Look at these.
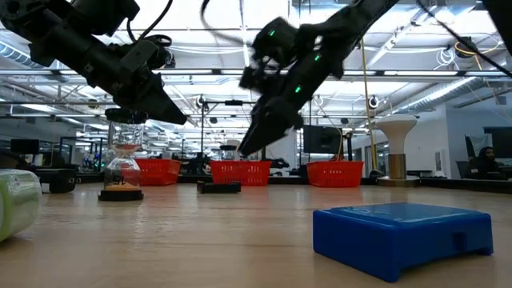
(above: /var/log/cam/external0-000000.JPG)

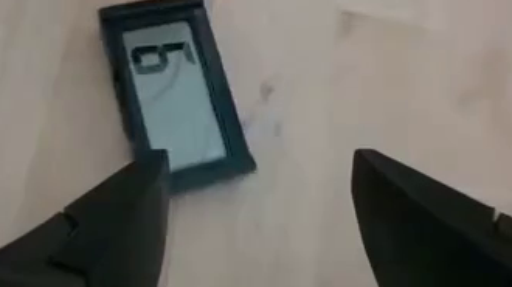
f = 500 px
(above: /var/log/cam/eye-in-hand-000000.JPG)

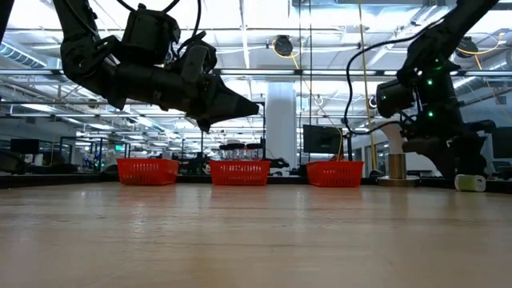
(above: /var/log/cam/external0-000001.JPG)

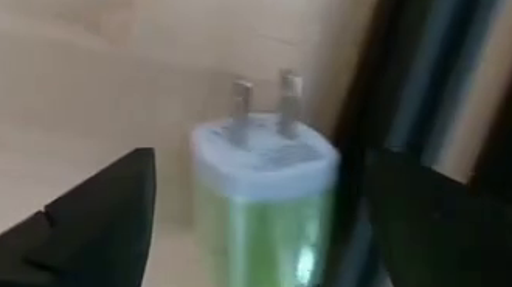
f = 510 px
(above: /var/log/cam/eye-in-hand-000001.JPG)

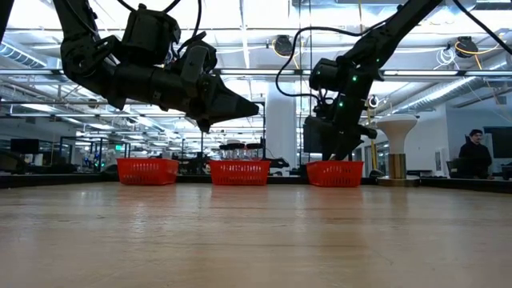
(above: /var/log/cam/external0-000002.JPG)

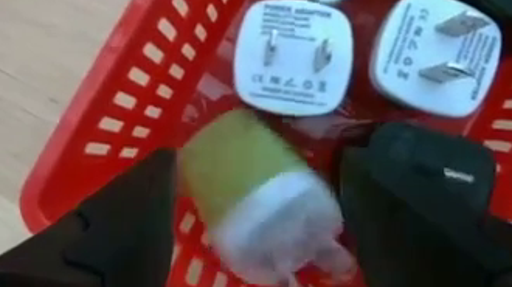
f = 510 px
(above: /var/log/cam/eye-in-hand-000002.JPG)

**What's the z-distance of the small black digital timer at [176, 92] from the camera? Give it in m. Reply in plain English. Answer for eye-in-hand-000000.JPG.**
The small black digital timer at [176, 92] appears at a camera distance of 0.16 meters.

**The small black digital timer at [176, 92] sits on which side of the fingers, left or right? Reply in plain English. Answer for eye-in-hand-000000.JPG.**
To bring the tool in line with the small black digital timer at [176, 92], nudge it left.

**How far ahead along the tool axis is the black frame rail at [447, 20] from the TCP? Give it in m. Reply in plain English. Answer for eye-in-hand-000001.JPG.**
In the gripper's forward direction, the gap from the tips to the black frame rail at [447, 20] measures 0.02 meters.

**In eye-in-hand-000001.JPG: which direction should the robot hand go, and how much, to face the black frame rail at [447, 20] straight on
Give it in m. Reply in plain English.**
You point straight at the black frame rail at [447, 20] after moving 0.04 meters to the right and 0.03 meters up.

